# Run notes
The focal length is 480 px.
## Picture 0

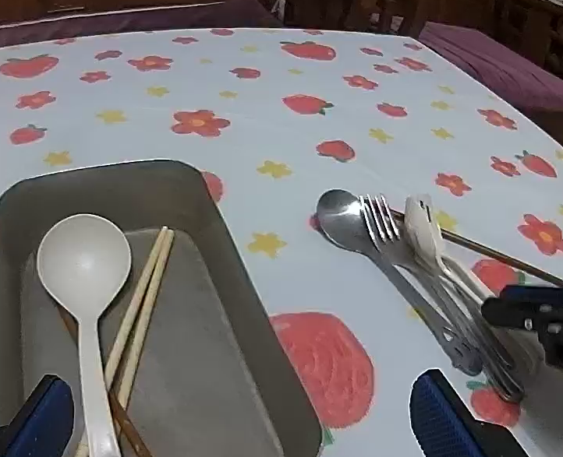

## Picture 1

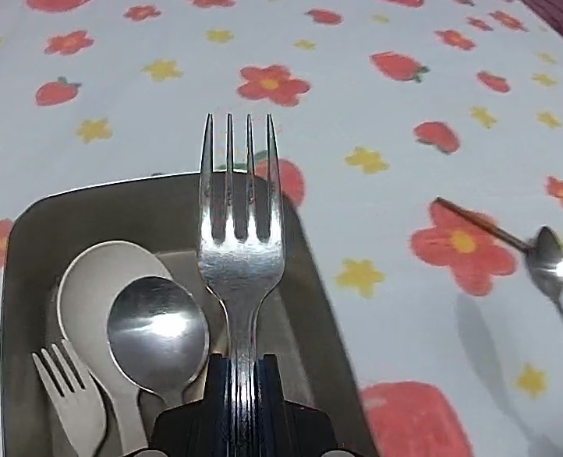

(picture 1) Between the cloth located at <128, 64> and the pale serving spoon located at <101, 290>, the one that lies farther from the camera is the cloth.
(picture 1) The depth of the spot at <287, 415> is 9.3 cm.
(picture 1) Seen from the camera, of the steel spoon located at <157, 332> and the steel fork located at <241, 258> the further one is the steel spoon.
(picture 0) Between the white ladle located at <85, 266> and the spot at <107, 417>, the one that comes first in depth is the spot at <107, 417>.
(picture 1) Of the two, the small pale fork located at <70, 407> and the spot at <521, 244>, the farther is the spot at <521, 244>.
